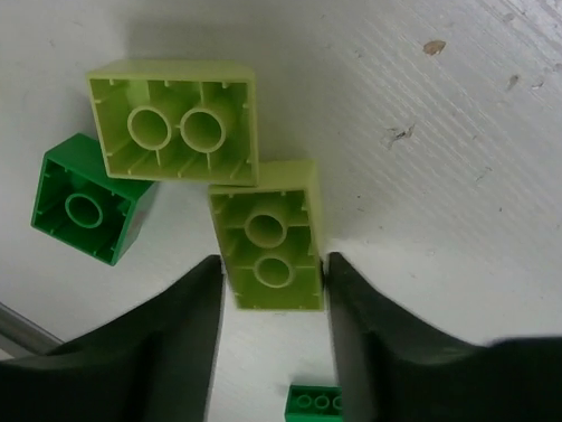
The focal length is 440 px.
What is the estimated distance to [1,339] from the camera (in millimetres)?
228

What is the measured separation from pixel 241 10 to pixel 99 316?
0.490 ft

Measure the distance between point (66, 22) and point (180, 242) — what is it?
84 mm

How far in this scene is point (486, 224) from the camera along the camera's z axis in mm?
145

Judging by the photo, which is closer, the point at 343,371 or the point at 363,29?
the point at 343,371

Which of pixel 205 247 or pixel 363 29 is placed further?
pixel 205 247

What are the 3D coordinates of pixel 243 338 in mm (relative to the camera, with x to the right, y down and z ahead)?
(-16, 56, 194)

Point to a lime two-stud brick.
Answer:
(266,246)

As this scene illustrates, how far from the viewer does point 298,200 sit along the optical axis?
0.131 meters

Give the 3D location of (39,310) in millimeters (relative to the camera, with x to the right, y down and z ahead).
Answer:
(-114, 47, 210)

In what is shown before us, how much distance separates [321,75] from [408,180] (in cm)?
4.4

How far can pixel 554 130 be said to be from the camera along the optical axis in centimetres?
12.6

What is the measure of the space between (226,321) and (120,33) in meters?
0.119

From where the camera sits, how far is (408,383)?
4.7cm

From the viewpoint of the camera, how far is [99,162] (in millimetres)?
142

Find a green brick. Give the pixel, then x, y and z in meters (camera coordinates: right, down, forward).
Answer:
[87,211], at (-0.065, 0.000, 0.150)

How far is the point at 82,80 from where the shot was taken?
145 millimetres

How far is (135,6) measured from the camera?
0.428ft

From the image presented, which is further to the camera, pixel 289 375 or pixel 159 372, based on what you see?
pixel 289 375
